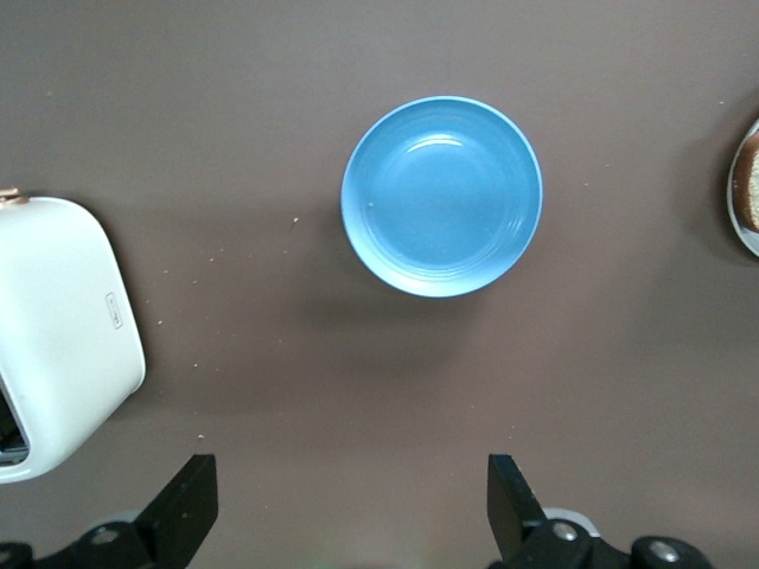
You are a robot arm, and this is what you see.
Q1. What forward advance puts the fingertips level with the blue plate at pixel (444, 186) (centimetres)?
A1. 31.6 centimetres

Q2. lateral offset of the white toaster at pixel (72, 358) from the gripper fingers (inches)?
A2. left 10.4 inches

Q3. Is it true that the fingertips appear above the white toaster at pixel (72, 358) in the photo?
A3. no

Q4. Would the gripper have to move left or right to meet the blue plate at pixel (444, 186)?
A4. right

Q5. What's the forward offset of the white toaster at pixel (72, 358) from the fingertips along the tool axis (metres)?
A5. 0.236 metres

